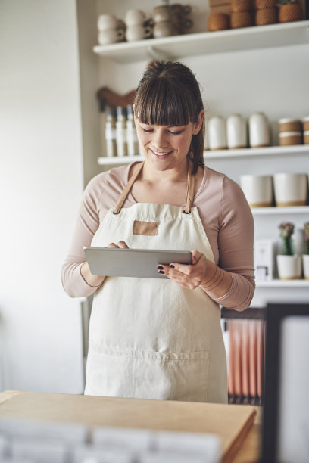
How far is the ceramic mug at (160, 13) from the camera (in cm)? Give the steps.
Opposite edges: (161, 5), (161, 22)
True size ~ 9.3 cm
Apparent size = 22 - 5 = 17 px
Focal length ~ 480 px
Distance = focal length * true size / apparent size = 480 * 9.3 / 17 = 262.6 cm
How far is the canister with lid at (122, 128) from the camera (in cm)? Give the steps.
Opposite edges: (120, 107), (121, 156)
True size ~ 28.6 cm
Apparent size = sqrt((121 - 120)**2 + (156 - 107)**2) = 49 px
Distance = focal length * true size / apparent size = 480 * 28.6 / 49 = 280.2 cm
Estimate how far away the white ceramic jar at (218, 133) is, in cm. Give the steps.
Opposite edges: (217, 116), (217, 150)
True size ~ 18.7 cm
Apparent size = 150 - 116 = 34 px
Distance = focal length * true size / apparent size = 480 * 18.7 / 34 = 264.0 cm
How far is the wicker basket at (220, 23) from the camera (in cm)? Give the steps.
Opposite edges: (207, 22), (229, 22)
True size ~ 11.4 cm
Apparent size = 229 - 207 = 22 px
Distance = focal length * true size / apparent size = 480 * 11.4 / 22 = 248.7 cm
